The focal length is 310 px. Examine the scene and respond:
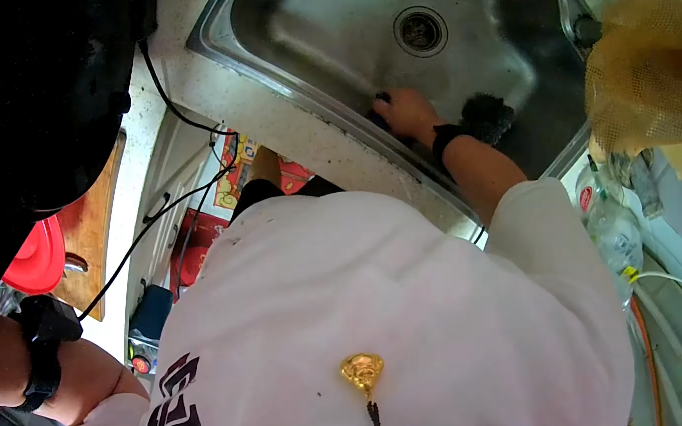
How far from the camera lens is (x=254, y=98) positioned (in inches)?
15.50

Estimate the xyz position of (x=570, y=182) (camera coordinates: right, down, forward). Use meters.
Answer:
(0.433, -0.072, 0.460)

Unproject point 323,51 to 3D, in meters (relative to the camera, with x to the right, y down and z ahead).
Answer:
(-0.032, -0.315, 0.531)

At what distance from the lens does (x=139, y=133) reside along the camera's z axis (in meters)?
0.400

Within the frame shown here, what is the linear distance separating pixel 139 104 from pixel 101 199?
0.190 metres

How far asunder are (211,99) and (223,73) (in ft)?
0.143

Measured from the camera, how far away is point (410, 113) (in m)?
0.458

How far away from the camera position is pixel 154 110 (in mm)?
386

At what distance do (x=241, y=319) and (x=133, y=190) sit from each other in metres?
0.426

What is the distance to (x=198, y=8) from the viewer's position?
31.8cm

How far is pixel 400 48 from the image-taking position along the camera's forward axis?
0.546 meters

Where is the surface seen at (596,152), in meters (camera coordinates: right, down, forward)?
(0.468, -0.130, 0.410)

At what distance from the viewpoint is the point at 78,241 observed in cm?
46.8

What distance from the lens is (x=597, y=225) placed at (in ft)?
1.463

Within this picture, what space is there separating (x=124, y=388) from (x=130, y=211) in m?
0.356

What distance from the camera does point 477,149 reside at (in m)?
0.376
